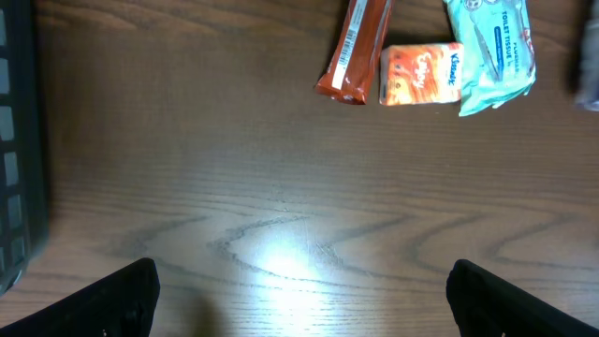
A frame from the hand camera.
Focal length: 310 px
Prompt: To center the gripper's aim on the teal pack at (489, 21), which vertical direction in the camera picture?
Response: up

Prompt: Relative move from jaws to the red-orange snack bar at (343, 83), in inches? Number only. Use signs: + is right and down and forward.
Response: (1.5, -0.7, 8.7)

Prompt: Checking: how far is the teal pack from my camera right now, in inches? Number only.
Response: 10.6

Prompt: How far apart sideways are the gripper tips and the teal pack, and in what direction, in inches? Number only. Positive means right.
Response: 6.6

